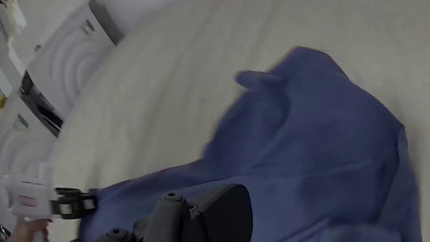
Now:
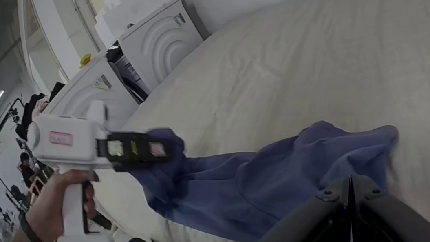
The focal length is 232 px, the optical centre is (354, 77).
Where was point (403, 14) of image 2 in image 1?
[284, 50]
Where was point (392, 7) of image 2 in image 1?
[277, 31]
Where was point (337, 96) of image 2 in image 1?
hidden
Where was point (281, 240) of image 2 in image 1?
on the gripper
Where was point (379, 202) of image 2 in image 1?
on the gripper
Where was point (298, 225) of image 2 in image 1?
on the gripper
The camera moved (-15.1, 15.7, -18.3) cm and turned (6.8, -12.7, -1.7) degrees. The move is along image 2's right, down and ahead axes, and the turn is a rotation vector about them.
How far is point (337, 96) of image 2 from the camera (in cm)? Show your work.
Same point in image 1: hidden, so can't triangulate
Depth ~ 39.2 cm
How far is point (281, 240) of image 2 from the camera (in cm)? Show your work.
Same point in image 1: it moves with the camera, so can't triangulate
Depth ~ 5.6 cm
